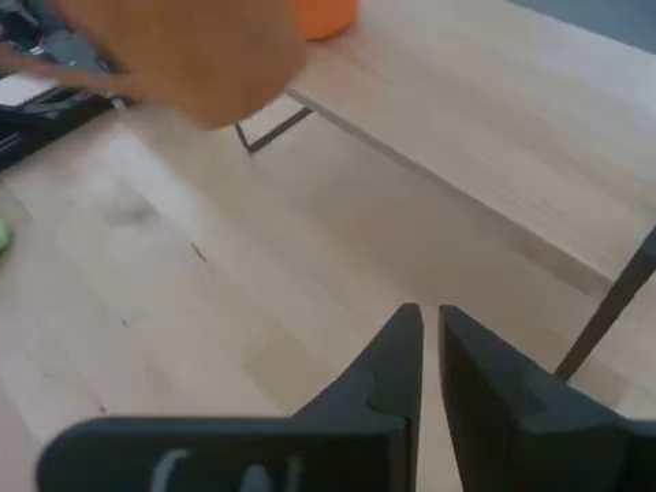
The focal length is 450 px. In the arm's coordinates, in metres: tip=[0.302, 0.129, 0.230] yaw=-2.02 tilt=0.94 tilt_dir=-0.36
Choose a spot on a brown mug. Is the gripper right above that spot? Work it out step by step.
Brown mug: at (167, 34)
Going straight down, the gripper lands at: (448, 464)
Gap right in the image ≈ -0.098 m
Gap up in the image ≈ 0.119 m
Image right, in the arm's axes = (cos(yaw), sin(yaw)) = (cos(-2.02), sin(-2.02)) = (-0.434, -0.901)
Image up, in the arm's axes = (-sin(yaw), cos(yaw)) = (0.901, -0.434)
Move = gap right × image right + gap up × image up = -0.098 × (-0.434, -0.901) + 0.119 × (0.901, -0.434) = (0.150, 0.037) m
New position = tip + move = (0.302, 0.129) + (0.150, 0.037) = (0.452, 0.166) m
Distance to move = √(0.150² + 0.037²) = 0.154 m
Lined up (within 0.02 m)? 0.154 ≥ 0.02, so no
